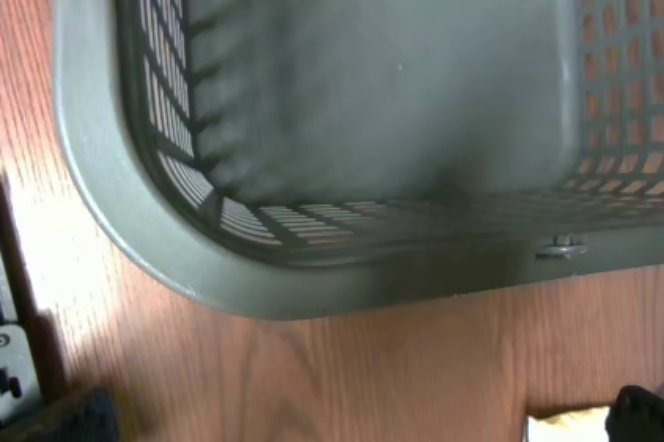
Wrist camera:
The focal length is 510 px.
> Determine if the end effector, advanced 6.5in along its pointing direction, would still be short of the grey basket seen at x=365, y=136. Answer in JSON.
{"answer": true}
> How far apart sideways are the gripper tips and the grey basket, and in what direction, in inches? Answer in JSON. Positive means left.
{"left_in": -0.3}
